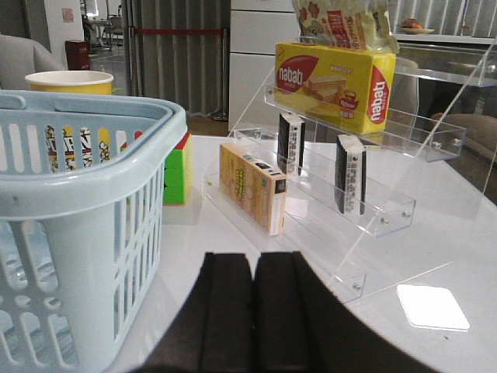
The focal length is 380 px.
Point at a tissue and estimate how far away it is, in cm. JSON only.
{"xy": [349, 175], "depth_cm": 39.3}
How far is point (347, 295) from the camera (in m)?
0.403
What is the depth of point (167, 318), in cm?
36.7
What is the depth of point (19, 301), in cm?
25.2
